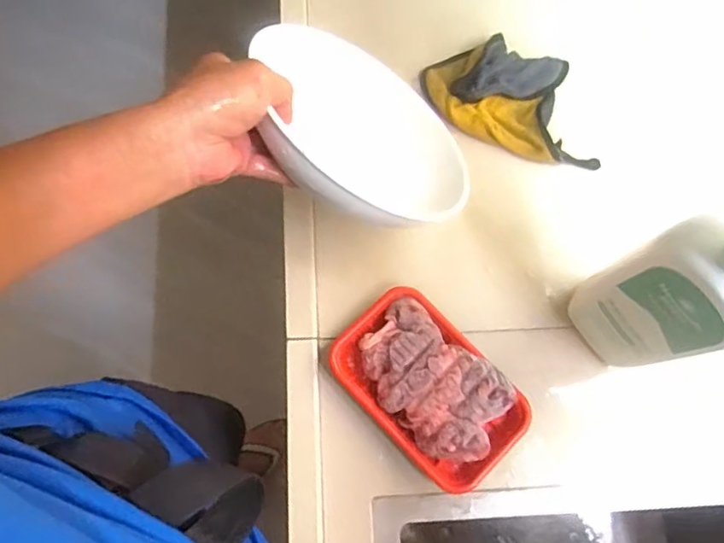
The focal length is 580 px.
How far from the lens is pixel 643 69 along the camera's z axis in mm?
856

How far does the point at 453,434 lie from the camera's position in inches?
19.74

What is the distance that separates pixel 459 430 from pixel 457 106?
334 millimetres

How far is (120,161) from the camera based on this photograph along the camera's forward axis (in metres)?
0.37

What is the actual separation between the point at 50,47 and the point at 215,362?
112.6 cm

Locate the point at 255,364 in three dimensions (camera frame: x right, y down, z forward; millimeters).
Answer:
(-257, 226, 1413)

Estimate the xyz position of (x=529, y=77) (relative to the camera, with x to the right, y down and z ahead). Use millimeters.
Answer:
(176, -204, 613)

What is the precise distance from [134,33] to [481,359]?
1.71 metres

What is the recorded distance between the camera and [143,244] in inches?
55.16

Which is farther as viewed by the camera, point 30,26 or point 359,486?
point 30,26

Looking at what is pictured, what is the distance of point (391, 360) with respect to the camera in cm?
52.2

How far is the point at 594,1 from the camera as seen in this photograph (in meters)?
0.84

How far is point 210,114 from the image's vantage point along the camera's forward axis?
380 millimetres

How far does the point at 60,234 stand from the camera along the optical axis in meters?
0.37

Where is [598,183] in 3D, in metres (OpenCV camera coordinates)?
(0.248, -0.091, 0.611)

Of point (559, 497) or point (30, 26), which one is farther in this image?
point (30, 26)

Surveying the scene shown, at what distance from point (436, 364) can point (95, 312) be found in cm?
113.0

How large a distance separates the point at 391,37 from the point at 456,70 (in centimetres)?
32.0

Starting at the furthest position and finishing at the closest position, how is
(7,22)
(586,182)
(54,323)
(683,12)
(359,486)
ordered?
(7,22)
(54,323)
(683,12)
(586,182)
(359,486)

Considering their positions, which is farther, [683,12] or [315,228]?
[683,12]

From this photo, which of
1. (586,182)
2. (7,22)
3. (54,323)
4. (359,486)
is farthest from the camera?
(7,22)

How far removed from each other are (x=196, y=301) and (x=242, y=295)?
4.38 inches

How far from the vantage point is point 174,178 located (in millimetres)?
385
